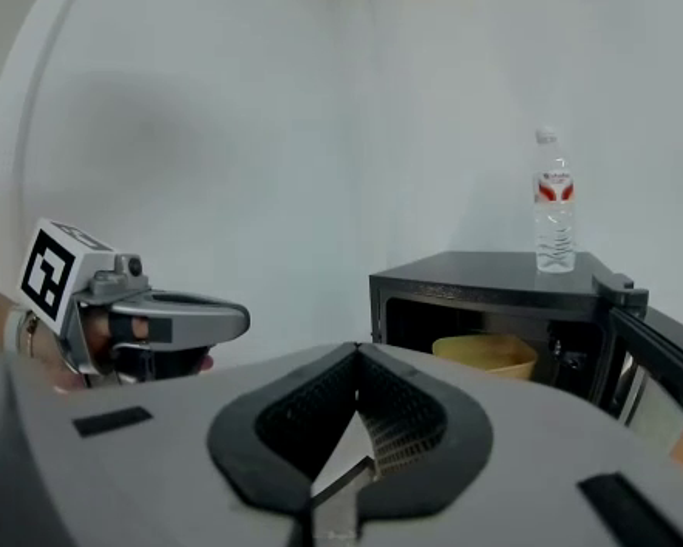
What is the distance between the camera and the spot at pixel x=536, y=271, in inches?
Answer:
roughly 12.0in
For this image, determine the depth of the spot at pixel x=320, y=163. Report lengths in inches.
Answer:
roughly 27.6in
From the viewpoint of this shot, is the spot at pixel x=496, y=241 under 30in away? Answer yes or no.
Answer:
yes
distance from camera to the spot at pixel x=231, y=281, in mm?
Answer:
roughly 577mm
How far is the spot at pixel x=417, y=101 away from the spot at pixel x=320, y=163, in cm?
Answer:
roughly 37.8cm
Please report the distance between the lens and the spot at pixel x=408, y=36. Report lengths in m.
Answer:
roughly 0.528m
